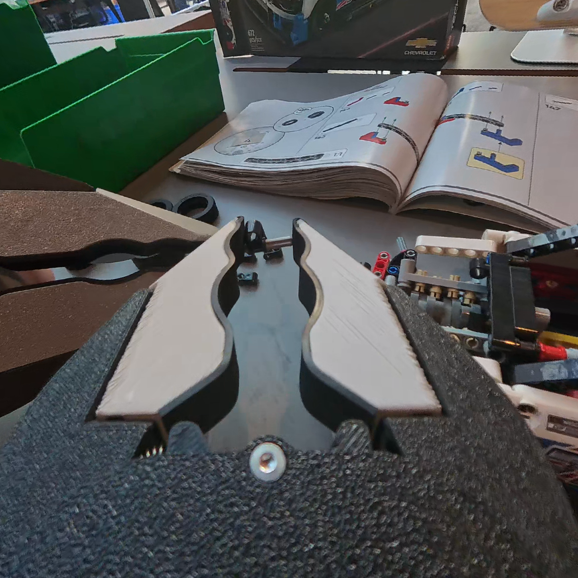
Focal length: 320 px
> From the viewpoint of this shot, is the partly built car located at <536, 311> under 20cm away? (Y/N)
Y
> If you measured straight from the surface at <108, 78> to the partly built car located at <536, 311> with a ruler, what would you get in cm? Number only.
61.8
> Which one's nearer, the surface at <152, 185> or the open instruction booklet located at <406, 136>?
open instruction booklet located at <406, 136>
